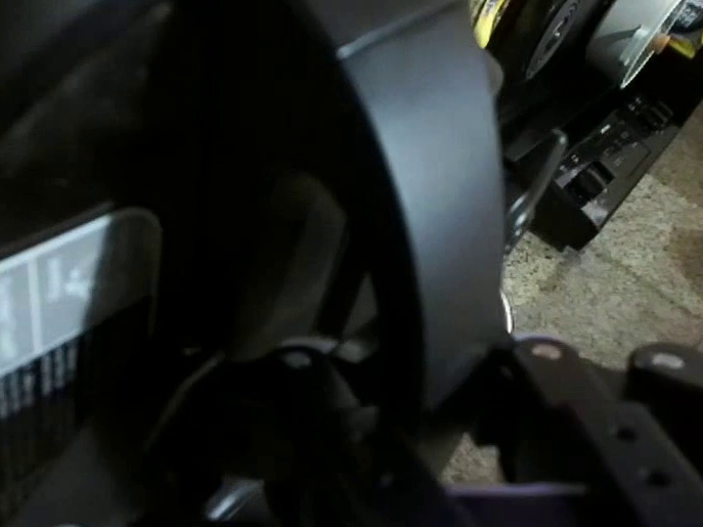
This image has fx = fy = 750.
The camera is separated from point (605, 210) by 56 inches.
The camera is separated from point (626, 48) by 67 inches.
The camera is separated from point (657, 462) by 4 inches.
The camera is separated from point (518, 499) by 4 inches.
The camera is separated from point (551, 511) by 4 inches.
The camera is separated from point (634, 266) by 59 inches.
